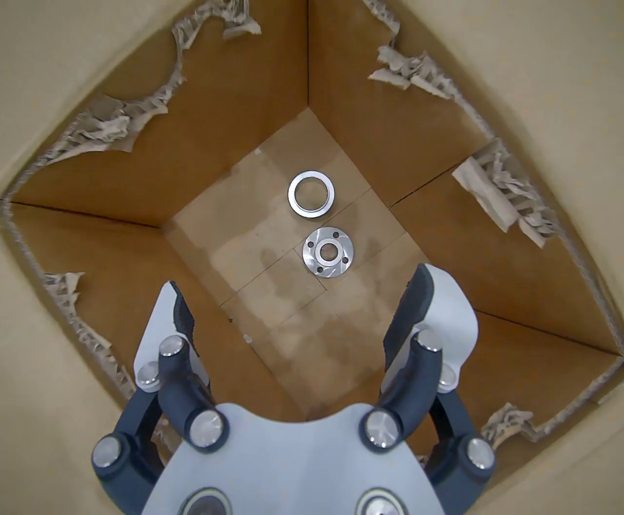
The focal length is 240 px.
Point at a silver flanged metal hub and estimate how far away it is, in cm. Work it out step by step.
Position in the image: (330, 236)
Endpoints: (310, 234), (346, 270)
Size in pixels = √((346 − 310)² + (270 − 234)²) = 51 px
Actual size ≈ 5.6 cm
Depth = focal length × actual size / size in pixels = 240 × 5.6 / 51 = 26.4 cm
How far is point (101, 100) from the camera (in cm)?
12.5
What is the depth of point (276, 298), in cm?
27.6
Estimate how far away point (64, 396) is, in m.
0.12
